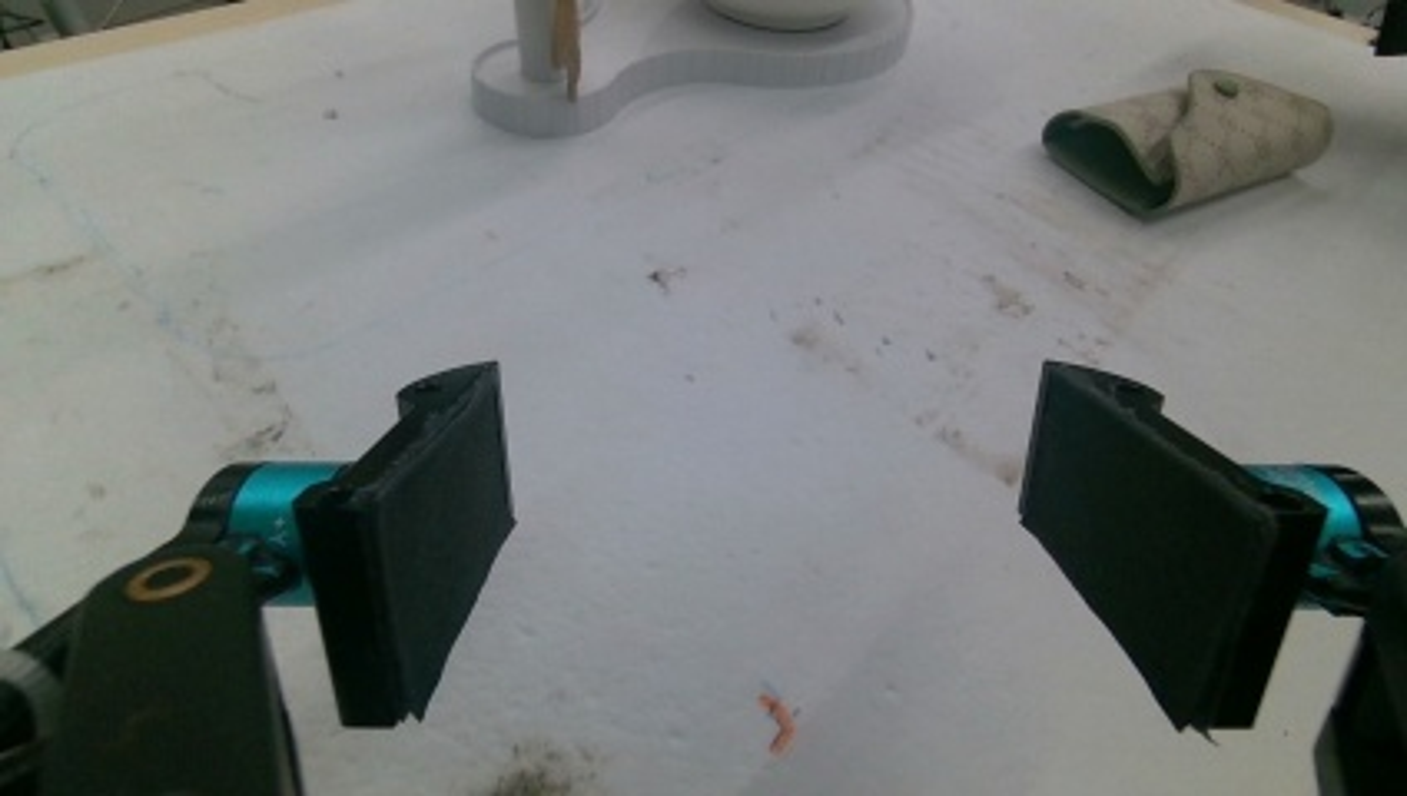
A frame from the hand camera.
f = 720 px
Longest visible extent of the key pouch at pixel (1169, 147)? approx. 11.1 cm
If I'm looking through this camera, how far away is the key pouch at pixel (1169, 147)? approx. 26.9 cm
